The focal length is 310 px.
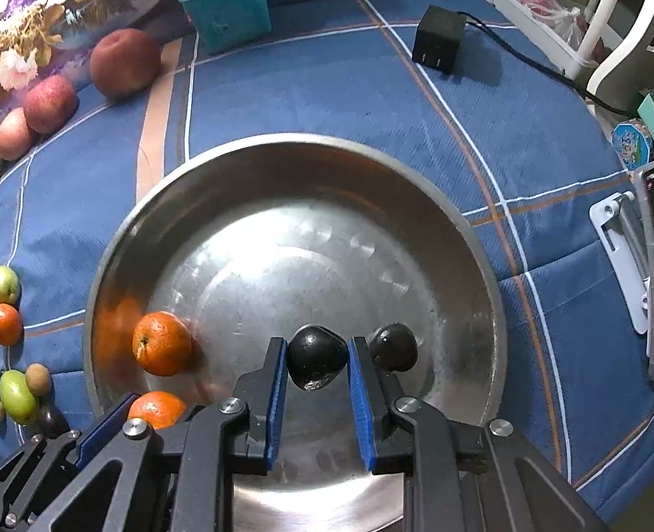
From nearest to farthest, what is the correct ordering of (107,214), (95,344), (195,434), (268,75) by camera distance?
1. (195,434)
2. (95,344)
3. (107,214)
4. (268,75)

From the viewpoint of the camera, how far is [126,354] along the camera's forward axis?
160mm

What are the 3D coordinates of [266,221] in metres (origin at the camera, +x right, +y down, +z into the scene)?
(-0.037, -0.027, 0.189)

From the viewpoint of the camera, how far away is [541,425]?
142mm

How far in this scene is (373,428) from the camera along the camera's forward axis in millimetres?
73

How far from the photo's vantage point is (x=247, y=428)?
0.07m

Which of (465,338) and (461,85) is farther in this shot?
(461,85)

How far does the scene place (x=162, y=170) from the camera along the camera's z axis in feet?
0.66

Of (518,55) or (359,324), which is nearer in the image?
(359,324)

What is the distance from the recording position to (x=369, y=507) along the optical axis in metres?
0.13

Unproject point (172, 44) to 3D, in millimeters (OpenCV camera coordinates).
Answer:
(-179, -262, 268)

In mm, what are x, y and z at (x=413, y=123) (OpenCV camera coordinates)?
(63, -102, 203)

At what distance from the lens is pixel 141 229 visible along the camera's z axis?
0.17m

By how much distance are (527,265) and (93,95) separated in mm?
463

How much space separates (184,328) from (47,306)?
156 mm

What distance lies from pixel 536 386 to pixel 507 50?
0.32 metres

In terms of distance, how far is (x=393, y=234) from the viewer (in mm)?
177

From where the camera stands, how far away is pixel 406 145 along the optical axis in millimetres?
197

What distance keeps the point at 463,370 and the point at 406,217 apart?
0.09 metres

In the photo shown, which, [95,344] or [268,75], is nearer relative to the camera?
[95,344]

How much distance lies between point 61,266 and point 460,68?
0.39 m

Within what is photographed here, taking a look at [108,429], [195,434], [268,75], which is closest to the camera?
[195,434]
